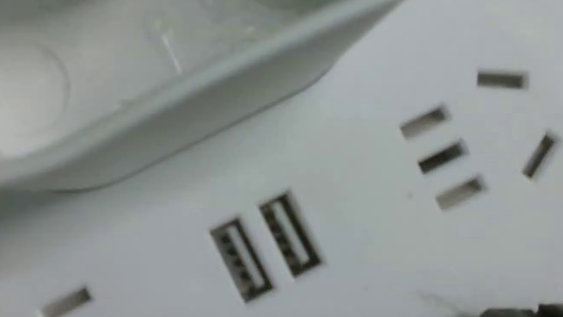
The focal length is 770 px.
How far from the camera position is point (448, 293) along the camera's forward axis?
0.394 feet

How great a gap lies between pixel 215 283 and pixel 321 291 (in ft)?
0.053

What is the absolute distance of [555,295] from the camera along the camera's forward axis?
0.401 ft

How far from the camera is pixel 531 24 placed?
0.410 ft

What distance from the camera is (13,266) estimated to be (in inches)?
4.43

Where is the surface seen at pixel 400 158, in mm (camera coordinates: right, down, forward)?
(18, 0, 121)

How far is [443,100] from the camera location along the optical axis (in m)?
0.122

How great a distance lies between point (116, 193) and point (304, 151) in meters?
0.029

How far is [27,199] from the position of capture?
0.113 metres

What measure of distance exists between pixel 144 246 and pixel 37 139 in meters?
0.022

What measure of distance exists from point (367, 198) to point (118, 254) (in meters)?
0.039

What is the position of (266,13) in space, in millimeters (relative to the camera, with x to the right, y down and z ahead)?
(-2, -22, 117)

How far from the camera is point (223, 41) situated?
117mm

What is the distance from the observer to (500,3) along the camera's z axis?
125 mm

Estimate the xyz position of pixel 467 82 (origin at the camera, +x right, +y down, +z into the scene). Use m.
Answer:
(0.029, -0.012, 0.123)

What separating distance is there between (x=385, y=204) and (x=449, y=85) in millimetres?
21

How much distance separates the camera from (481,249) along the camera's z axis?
0.121m

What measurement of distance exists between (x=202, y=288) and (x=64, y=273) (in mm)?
21
